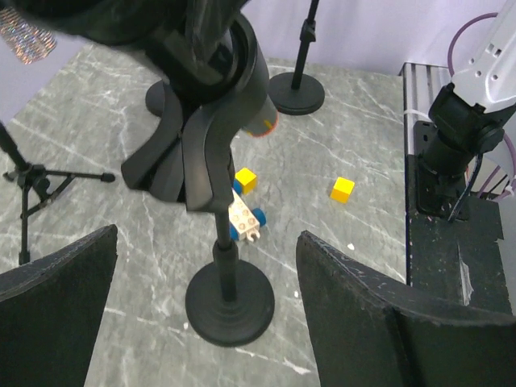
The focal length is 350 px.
teleop check: sideways distance from claw to the tripod at <29, 173>?
a) 24.9 centimetres right b) 24.9 centimetres left
b)
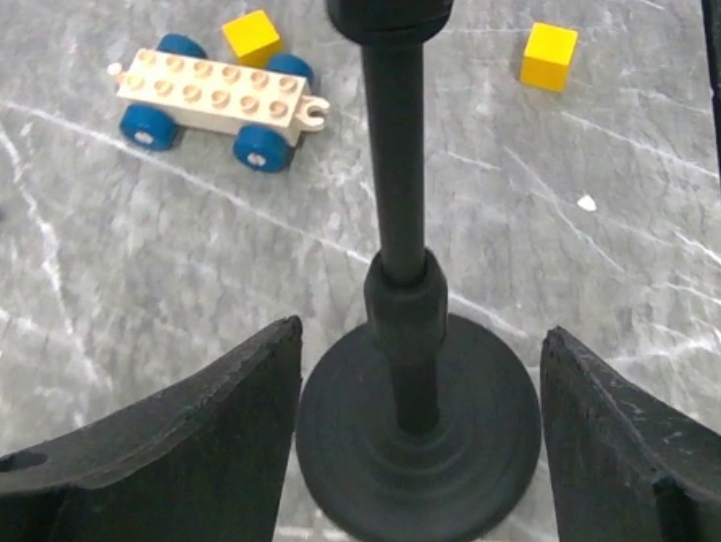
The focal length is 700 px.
teleop check: sideways distance from claw to the black joint at <406, 309>? Answer in centimeters.
0.6 centimetres left
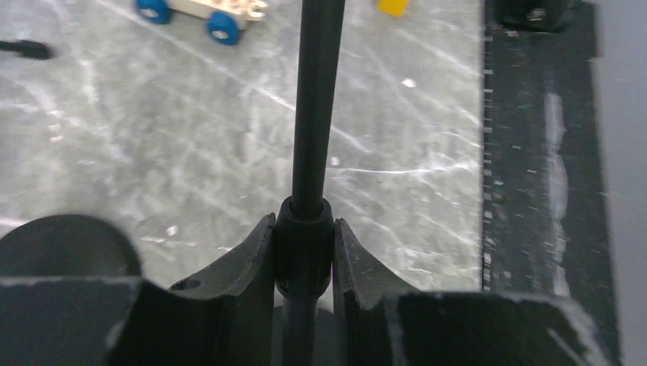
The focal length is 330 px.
teleop check: sideways distance from claw to the toy car?
a) 7.7 centimetres right b) 7.7 centimetres left
b)
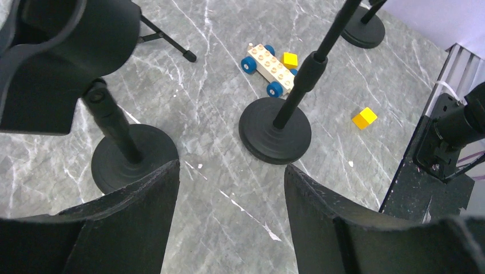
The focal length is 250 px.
teleop check: sideways distance from claw to the black round-base stand at <278, 146>?
a) 5.9 centimetres left b) 5.9 centimetres right
b)
